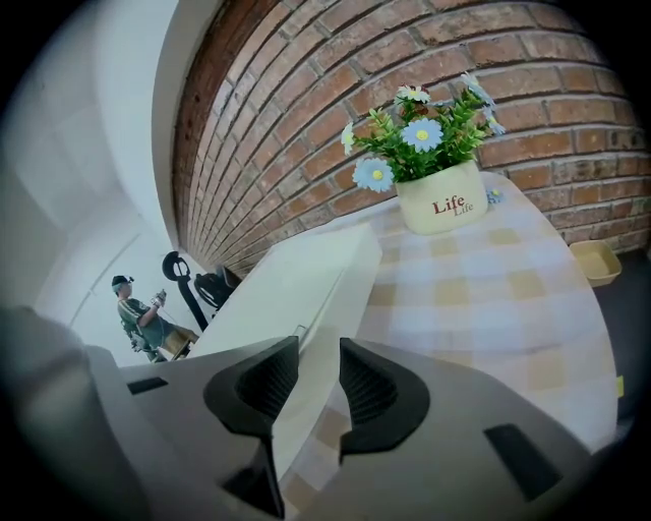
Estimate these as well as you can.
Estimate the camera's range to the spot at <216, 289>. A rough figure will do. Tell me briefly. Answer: The camera depth at the spot at <216, 289> is 126 cm.
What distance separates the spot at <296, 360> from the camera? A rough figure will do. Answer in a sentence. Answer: The spot at <296, 360> appears at a camera distance of 10 cm.
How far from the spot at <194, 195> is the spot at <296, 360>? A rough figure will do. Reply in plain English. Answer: Straight-line distance, the spot at <296, 360> to the spot at <194, 195>: 102 cm.
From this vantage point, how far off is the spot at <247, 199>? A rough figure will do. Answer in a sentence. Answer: The distance between the camera and the spot at <247, 199> comes out to 54 cm.
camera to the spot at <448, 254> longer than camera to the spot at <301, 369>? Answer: yes
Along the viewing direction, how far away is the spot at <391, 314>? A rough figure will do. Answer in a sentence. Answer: From where the picture was taken, the spot at <391, 314> is about 15 cm away.
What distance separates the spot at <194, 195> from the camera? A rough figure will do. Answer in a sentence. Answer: Seen from the camera, the spot at <194, 195> lies at a depth of 68 cm.
